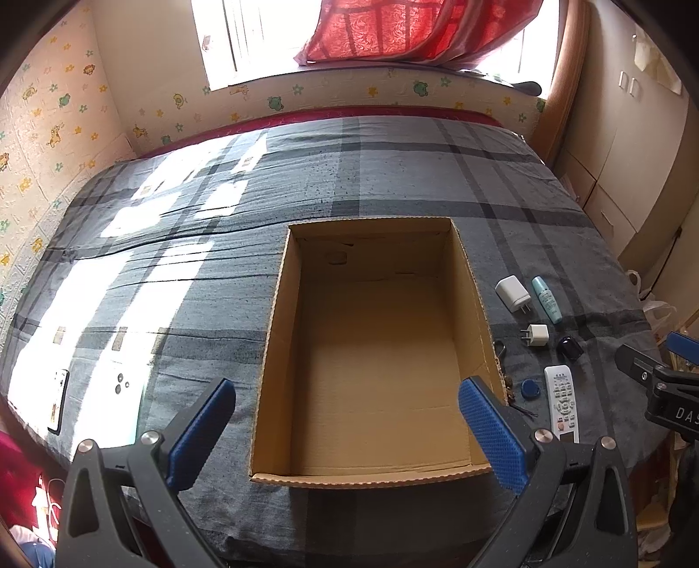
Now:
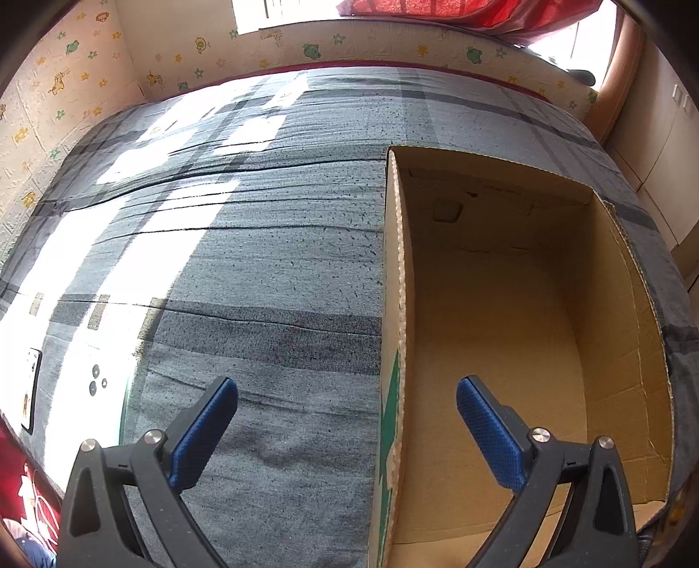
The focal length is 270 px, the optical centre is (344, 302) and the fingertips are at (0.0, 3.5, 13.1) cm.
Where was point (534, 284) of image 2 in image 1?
[416, 298]
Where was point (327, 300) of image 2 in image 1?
[266, 322]
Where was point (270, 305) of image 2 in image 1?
[232, 327]
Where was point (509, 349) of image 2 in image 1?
[388, 347]
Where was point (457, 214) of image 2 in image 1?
[345, 258]
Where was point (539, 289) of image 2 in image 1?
[421, 302]
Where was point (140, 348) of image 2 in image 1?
[153, 360]
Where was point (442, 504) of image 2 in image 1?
[334, 449]
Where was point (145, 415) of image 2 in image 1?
[156, 401]
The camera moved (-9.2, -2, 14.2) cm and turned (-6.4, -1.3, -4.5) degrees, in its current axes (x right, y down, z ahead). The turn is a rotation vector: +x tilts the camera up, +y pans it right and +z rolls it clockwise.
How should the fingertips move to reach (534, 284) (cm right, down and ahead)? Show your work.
Same point in image 1: (416, 298)
Lens distortion: too large to triangulate
Estimated depth ~ 23.8 cm
Right of the camera ~ 20.4 cm
Down from the camera ~ -1.9 cm
Offset = (right, down, depth) - fingertips = (20.4, -1.9, 23.8) - (0.0, 3.5, 13.1) = (20.4, -5.4, 10.7) cm
Between the fingers? no
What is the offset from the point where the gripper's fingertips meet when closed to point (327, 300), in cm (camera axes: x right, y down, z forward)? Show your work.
Same point in image 1: (266, 322)
Lens distortion: too large to triangulate
Estimated depth ~ 25.0 cm
Right of the camera = (x - centre x) * depth / focal length = (327 - 344) * 25.0 / 270 = -1.6 cm
Down from the camera = (y - centre y) * depth / focal length = (300 - 302) * 25.0 / 270 = -0.2 cm
Offset = (right, down, depth) - fingertips = (-1.6, -0.2, 25.0) - (0.0, 3.5, 13.1) = (-1.6, -3.7, 11.9) cm
Between the fingers? no
